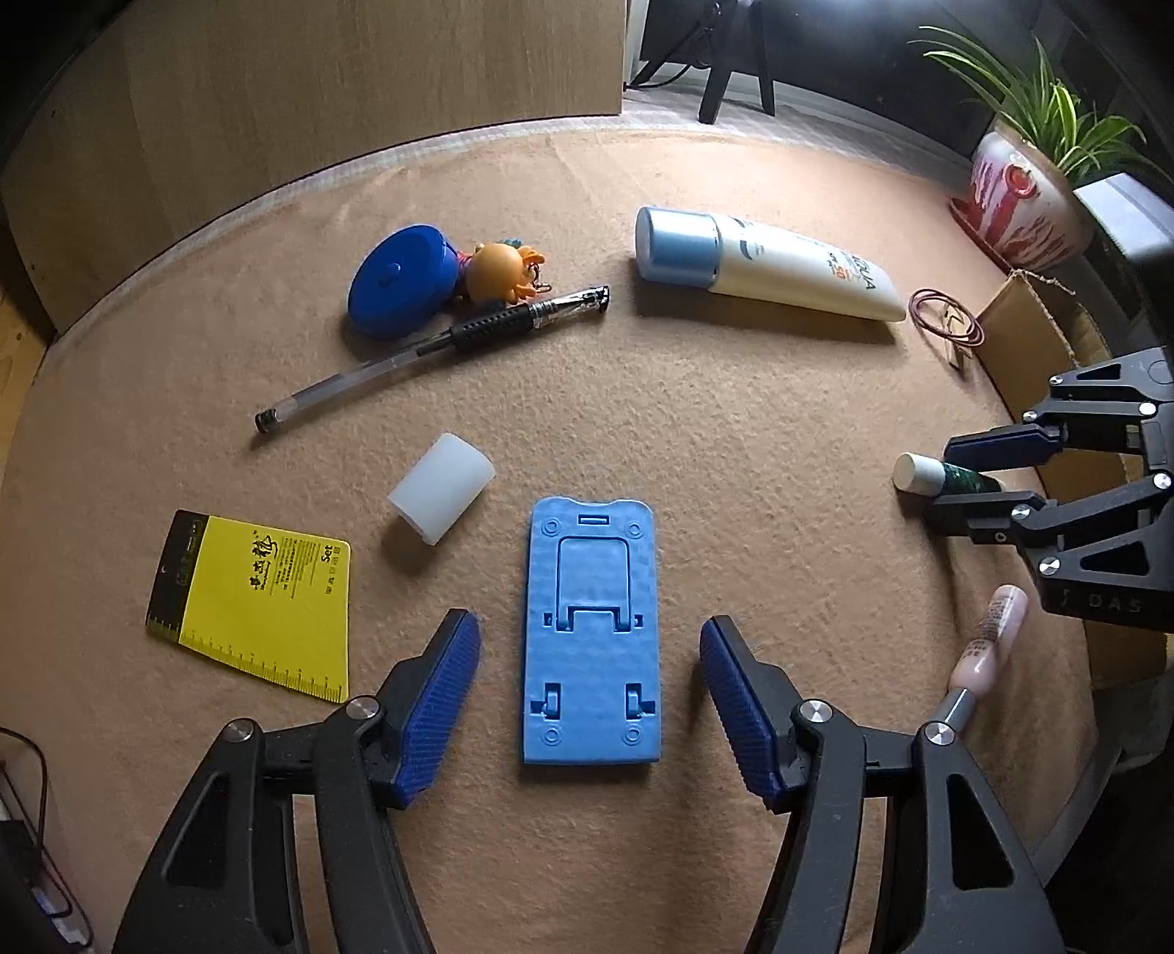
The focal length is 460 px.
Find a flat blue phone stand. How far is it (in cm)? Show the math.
Pixel: (591, 637)
Endpoints: (524, 630), (658, 633)
Size in the image = √((658 - 524)² + (633 - 630)²) = 134 px
Actual size ≈ 3.9 cm
Depth = focal length × actual size / size in the image = 460 × 3.9 / 134 = 13.4 cm
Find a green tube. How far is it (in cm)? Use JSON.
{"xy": [947, 478], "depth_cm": 14.6}
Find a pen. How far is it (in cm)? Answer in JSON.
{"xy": [489, 328], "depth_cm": 16.5}
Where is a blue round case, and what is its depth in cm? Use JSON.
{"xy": [400, 283], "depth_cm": 15.7}
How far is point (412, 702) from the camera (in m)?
0.08
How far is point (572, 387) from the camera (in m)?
0.17
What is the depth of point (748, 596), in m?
0.14
